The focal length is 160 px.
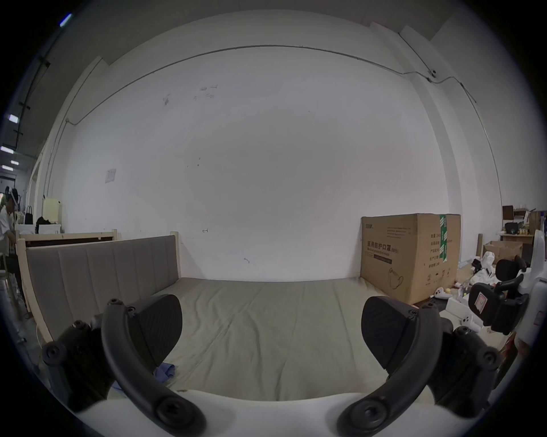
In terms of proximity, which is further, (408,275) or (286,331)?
(408,275)

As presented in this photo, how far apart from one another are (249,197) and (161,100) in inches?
65.86

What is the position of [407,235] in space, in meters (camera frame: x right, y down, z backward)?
(0.718, 0.087, -0.672)

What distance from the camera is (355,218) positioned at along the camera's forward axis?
1.209 metres

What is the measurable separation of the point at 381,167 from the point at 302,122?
2.649 ft

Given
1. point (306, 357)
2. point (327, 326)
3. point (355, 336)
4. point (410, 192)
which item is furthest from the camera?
point (410, 192)

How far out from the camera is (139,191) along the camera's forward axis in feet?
3.993

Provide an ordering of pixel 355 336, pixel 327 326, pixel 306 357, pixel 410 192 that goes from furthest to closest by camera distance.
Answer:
pixel 410 192
pixel 327 326
pixel 355 336
pixel 306 357

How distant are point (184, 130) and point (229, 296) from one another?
1478mm

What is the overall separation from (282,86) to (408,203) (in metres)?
1.676

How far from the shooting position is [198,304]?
29.58 inches

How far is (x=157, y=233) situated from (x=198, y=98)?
1.405 metres

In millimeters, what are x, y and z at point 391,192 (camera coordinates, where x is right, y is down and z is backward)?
(1069, -243, -1204)

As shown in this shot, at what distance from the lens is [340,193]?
1213 mm

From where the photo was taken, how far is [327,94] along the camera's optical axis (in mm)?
1229

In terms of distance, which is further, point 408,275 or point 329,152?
point 329,152

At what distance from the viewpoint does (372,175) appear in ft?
3.971

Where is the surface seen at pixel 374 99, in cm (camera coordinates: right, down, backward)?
(109.5, -131.3, -121.7)

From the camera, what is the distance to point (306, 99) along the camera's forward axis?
1231 millimetres

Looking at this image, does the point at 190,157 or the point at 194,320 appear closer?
the point at 194,320

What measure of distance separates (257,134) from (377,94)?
4.842ft

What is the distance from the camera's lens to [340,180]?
121.4cm

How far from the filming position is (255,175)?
4.004 feet
